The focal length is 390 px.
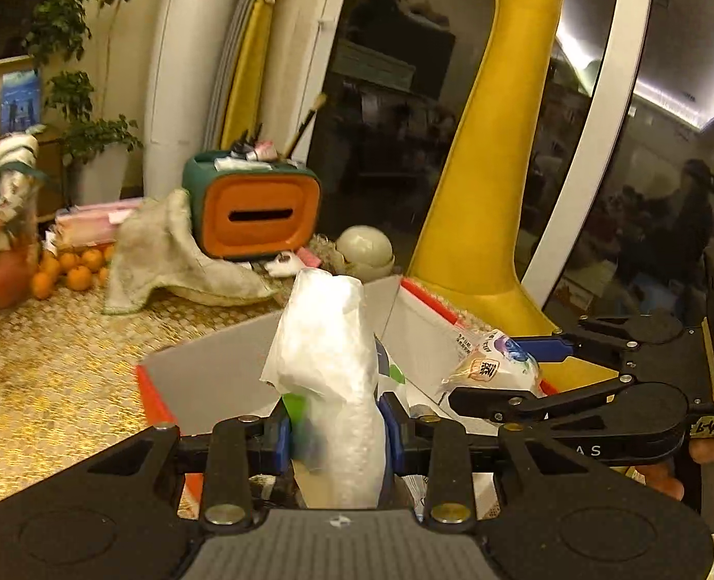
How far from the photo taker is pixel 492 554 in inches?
1.85

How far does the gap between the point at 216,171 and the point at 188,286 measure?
0.162 meters

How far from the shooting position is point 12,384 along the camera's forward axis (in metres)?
0.267

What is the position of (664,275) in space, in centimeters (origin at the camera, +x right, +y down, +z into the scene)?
(124.6, -7.6, 119.0)

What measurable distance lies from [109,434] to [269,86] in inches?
59.87

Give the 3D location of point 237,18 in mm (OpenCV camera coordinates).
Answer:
(-461, -1098, 1205)

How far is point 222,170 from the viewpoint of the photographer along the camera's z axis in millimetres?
474

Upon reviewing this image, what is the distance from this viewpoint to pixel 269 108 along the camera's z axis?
147.5 cm

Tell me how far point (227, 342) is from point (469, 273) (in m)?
0.464

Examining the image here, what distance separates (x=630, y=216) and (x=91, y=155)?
2.097 m

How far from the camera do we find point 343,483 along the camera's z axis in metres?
0.097

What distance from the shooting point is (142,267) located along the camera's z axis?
0.462 meters

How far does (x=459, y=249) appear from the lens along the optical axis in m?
0.630

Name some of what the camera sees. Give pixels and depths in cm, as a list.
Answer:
- white tissue pack (329, 372): 9.7 cm
- box (208, 372): 27.3 cm
- pastry (491, 372): 20.4 cm

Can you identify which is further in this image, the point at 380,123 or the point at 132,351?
the point at 380,123

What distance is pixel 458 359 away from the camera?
377 mm

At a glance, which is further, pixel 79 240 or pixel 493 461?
pixel 79 240

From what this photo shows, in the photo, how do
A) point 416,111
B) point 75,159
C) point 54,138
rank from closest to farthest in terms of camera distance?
point 54,138 → point 75,159 → point 416,111
